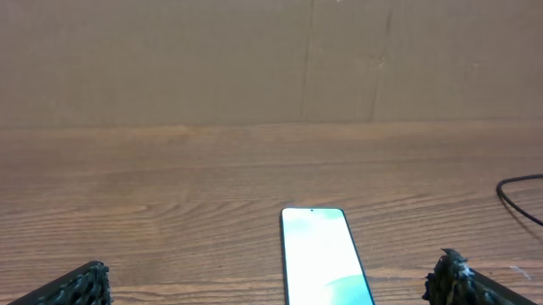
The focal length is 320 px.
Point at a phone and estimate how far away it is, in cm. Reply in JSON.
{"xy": [330, 303], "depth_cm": 26.8}
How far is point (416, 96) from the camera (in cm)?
62.9
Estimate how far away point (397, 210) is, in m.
0.393
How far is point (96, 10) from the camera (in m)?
0.500
